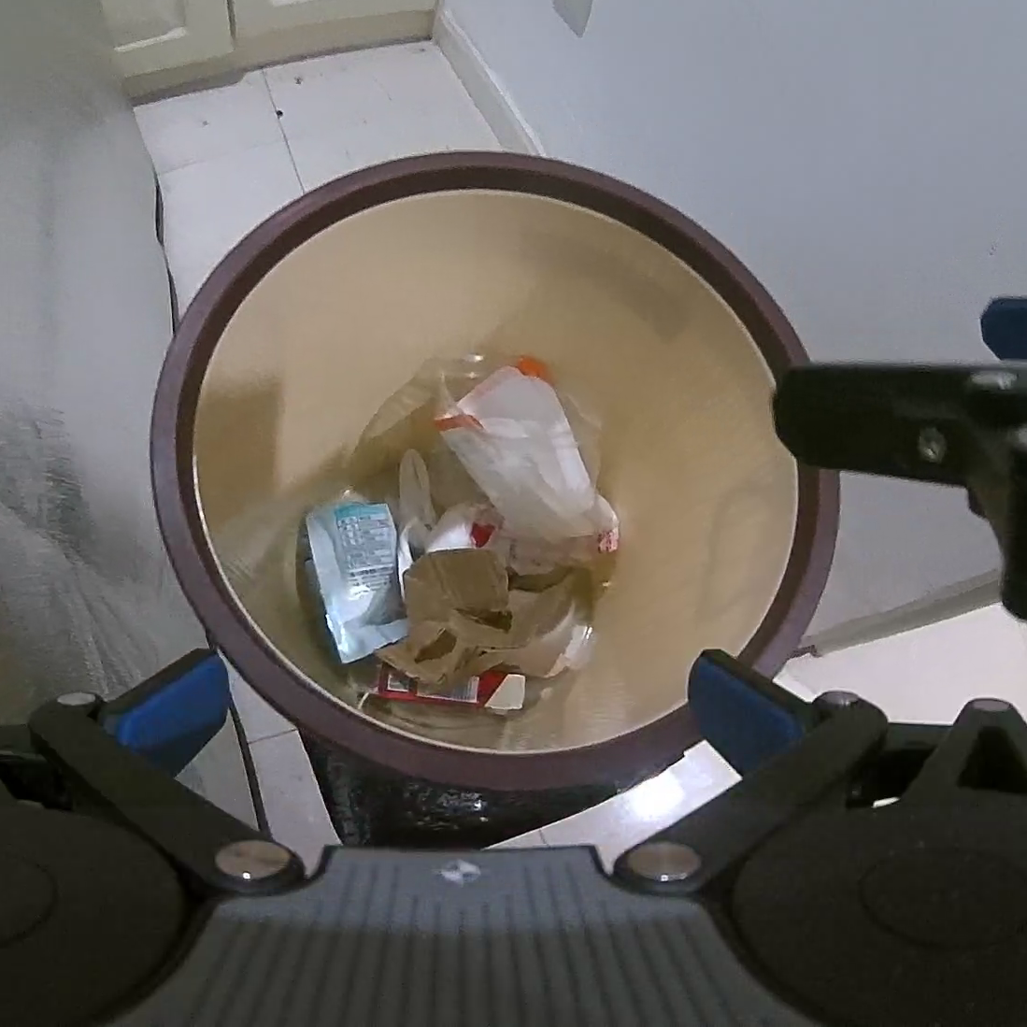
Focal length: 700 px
> Is the white plastic bag located at (x=525, y=456) too wide to be grasped by fingers that can open only to 10 cm?
A) No
B) Yes
A) No
> which direction does the pale blue wrapper have to move sideways to be centered in the pic?
A) left
B) right
B) right
> The pale blue wrapper is the target. Which way does the white plastic bag located at (x=525, y=456) have to move in the image to reach it, right or left?
A) right
B) left
B) left
